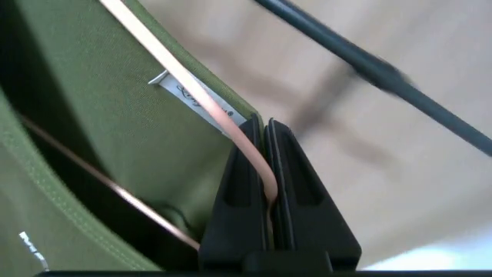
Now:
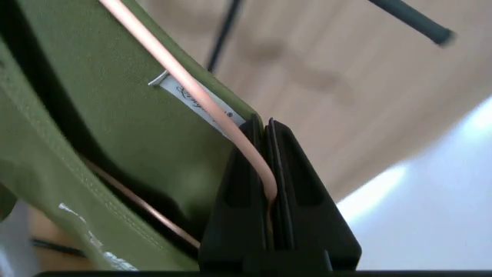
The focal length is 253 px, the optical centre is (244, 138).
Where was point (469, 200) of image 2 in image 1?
out of view
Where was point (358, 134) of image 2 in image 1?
[397, 207]
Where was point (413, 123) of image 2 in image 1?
[460, 208]
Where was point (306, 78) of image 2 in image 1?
[351, 148]
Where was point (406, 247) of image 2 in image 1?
out of view
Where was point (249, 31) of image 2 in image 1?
[303, 100]
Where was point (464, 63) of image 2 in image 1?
out of view
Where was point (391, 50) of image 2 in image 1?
[444, 136]
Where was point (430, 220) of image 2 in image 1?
out of view
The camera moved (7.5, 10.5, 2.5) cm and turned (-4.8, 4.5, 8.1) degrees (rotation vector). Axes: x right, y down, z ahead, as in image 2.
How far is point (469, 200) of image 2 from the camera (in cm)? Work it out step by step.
Same point in image 1: out of view, so can't triangulate
Depth: about 69.1 cm
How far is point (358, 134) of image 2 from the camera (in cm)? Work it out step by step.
Same point in image 1: (397, 207)
Lens distortion: small
Corrected for the turn = (397, 207) rotated by (4.8, -4.5, -8.1) degrees = (375, 163)
Shift in y = 163 - 134 = 29 px
Pixels from centre = 163 - 138 = 25 px
Depth = (focal length * move down - pixels from centre * move ahead) / shift = (253 * 10.5 - 25 * 2.5) / 29 = (2656.5 - 62.5) / 29 = 2594 / 29 = 89.4 cm
